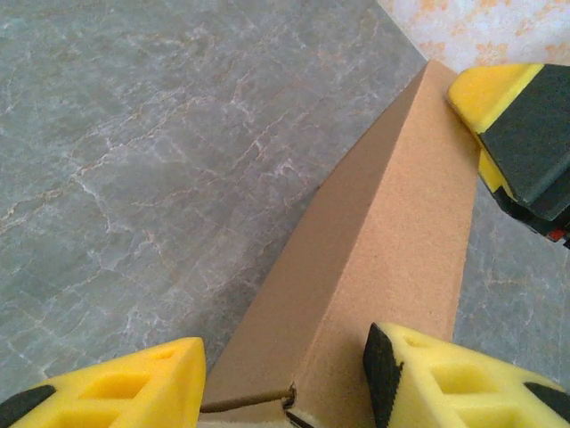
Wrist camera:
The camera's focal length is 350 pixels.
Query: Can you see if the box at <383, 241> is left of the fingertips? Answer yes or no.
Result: no
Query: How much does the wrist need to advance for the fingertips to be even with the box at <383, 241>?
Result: 3.1 cm
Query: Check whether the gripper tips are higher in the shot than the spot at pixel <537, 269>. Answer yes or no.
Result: no
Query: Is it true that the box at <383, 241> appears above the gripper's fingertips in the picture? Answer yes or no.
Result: yes
